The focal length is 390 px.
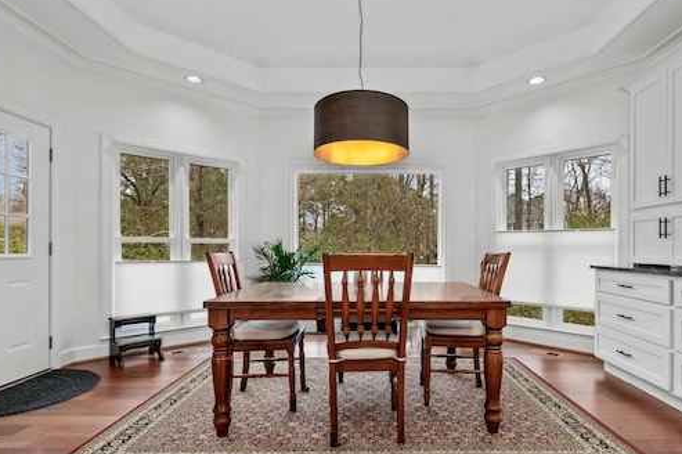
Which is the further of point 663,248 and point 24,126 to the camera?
point 24,126

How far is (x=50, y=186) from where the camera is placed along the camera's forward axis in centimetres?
363

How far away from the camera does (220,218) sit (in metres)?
4.71

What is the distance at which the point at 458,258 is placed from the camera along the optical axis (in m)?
4.48

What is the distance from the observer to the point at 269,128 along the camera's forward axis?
4.88 meters

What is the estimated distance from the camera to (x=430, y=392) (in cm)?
267

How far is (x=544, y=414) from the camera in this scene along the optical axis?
2.23m

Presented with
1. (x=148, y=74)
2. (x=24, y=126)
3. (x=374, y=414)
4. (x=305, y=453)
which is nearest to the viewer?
(x=305, y=453)

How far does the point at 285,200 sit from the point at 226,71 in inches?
58.2

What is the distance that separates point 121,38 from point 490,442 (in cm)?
414

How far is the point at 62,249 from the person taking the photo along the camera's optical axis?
3714 mm

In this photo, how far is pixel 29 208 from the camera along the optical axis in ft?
11.3

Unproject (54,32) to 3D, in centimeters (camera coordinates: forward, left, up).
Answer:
(350, 226, 154)

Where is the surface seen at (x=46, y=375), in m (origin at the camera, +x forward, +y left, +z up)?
(3.34, 2.35, -1.21)

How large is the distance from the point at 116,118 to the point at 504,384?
4264 millimetres

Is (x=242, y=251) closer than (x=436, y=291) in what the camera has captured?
No

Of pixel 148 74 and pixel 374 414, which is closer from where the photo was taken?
pixel 374 414

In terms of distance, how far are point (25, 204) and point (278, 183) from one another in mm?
2290

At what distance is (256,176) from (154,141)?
1097 mm

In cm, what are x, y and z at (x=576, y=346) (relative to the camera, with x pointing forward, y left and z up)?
(366, -239, -121)

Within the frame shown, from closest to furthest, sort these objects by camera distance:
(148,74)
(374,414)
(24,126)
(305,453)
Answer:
(305,453) → (374,414) → (24,126) → (148,74)

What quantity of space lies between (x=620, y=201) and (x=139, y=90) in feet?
16.0

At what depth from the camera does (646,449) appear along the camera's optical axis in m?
1.81
